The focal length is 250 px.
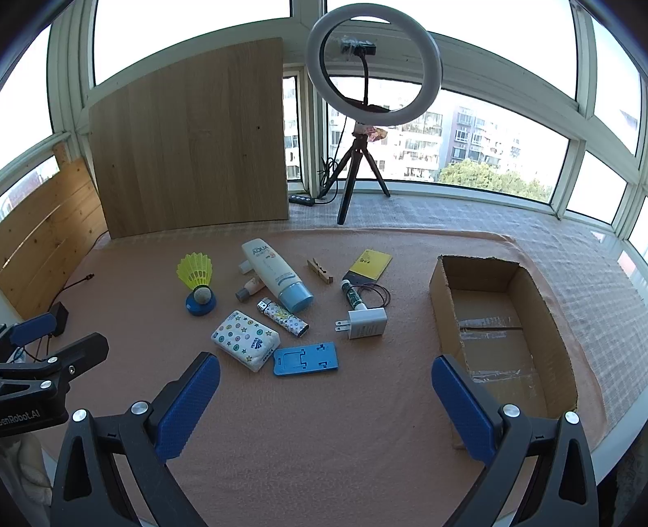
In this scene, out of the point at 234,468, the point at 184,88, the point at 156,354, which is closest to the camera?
the point at 234,468

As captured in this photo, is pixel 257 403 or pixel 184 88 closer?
pixel 257 403

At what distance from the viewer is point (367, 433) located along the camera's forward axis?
22.2 cm

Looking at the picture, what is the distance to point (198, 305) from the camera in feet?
1.14

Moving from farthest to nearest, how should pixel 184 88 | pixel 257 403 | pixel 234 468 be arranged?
pixel 184 88, pixel 257 403, pixel 234 468

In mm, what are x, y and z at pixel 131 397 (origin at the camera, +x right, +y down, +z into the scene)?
(-268, 178, 234)

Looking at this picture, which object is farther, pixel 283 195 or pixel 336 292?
pixel 283 195

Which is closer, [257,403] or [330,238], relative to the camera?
[257,403]

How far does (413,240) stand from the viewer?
1.584 feet

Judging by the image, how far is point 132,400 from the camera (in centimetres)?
23.1

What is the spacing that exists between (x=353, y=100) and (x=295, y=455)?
58.6cm

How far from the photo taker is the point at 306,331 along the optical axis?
328mm

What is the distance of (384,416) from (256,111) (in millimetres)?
552

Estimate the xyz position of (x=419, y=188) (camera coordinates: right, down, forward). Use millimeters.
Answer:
(265, -212, 651)

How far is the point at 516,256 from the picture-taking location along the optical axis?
0.44 meters

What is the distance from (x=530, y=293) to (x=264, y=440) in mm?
425

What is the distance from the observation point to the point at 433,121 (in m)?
0.56

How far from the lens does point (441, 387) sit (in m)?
0.09

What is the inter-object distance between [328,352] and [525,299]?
1.064 ft

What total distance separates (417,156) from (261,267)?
0.53 meters

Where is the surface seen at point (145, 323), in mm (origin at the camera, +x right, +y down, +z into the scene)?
(-296, 94, 334)

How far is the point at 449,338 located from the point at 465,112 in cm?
62.9

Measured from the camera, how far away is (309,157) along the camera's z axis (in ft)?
1.85
